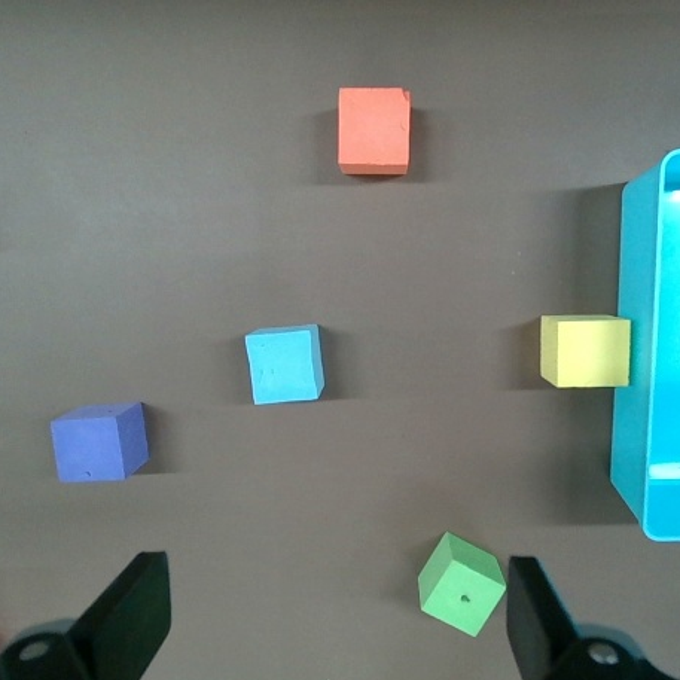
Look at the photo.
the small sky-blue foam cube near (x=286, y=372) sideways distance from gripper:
2.8 in to the left
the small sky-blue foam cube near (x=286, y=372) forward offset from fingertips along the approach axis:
13.8 in
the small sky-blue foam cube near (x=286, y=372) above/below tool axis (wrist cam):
0.3 in up
